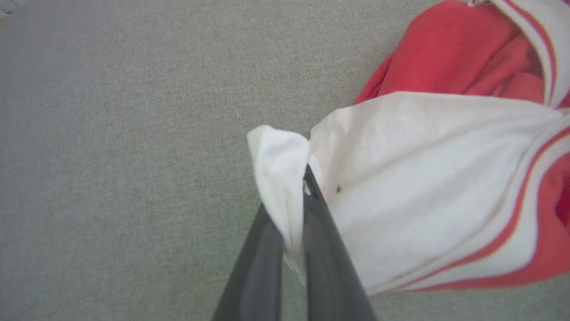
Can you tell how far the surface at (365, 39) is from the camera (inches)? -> 6.6 in
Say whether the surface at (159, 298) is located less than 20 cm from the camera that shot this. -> yep
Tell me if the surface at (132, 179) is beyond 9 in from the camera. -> nope
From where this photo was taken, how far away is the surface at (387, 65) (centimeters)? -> 15.0 cm
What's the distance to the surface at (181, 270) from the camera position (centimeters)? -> 13.7 cm
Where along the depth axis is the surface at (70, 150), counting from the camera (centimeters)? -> 16.6 cm
